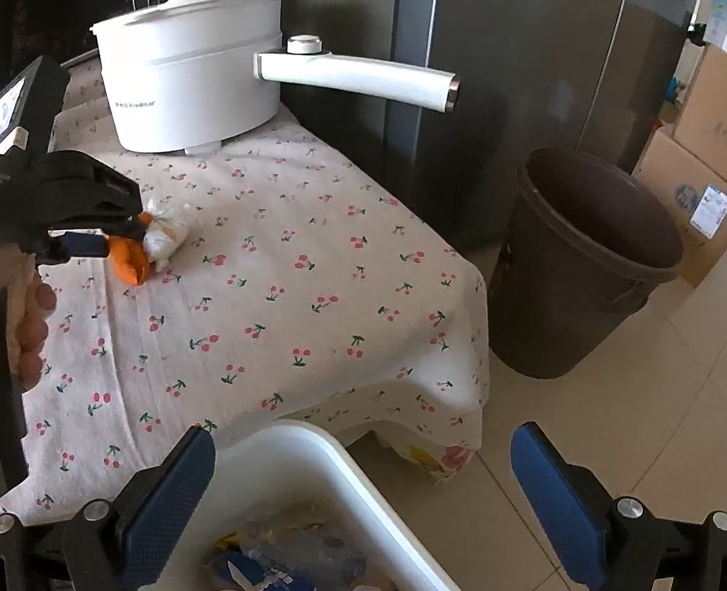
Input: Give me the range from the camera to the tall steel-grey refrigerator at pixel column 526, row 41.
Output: 38.8 cm
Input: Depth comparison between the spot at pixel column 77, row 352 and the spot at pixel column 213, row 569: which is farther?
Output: the spot at pixel column 213, row 569
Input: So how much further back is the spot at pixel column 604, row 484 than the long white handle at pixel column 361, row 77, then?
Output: 12.6 cm
